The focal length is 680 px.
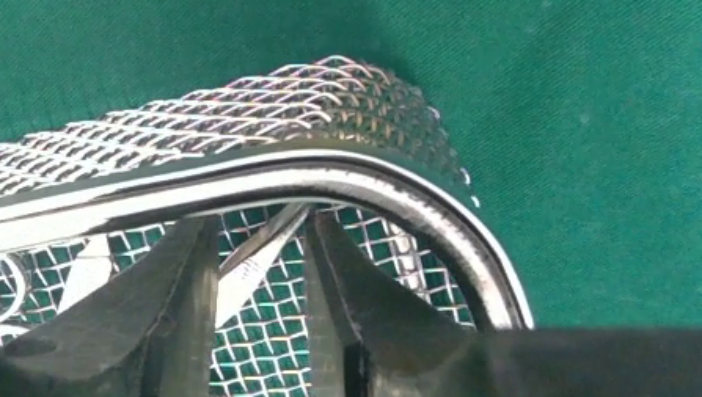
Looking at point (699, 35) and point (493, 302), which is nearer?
point (493, 302)

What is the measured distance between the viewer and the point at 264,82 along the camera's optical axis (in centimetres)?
13.7

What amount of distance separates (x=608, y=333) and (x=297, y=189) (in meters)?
0.045

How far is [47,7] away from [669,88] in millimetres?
130

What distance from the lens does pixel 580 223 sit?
0.509 ft

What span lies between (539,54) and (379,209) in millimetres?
76

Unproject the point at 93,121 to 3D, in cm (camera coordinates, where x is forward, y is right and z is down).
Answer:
(14.7, -5.8, -1.7)

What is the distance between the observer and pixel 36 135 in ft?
0.480

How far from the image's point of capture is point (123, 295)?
0.303 feet

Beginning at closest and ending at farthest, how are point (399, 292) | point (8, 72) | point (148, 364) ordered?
1. point (148, 364)
2. point (399, 292)
3. point (8, 72)

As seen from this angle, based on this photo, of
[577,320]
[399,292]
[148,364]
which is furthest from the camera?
[577,320]

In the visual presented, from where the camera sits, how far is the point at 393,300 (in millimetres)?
95

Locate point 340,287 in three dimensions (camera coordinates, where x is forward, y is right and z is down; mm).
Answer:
(97, -2, 12)

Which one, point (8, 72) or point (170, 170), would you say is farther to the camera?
point (8, 72)

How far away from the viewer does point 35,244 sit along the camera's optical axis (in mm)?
82

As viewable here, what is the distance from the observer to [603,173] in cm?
15.0

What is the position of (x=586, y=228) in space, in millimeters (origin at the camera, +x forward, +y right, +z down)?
(155, 51, 6)

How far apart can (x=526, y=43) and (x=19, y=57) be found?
0.356 ft

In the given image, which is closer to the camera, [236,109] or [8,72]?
[236,109]

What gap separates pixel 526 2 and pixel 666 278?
7.1 centimetres

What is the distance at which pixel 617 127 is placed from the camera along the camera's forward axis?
5.72 inches

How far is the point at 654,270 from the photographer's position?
0.159m
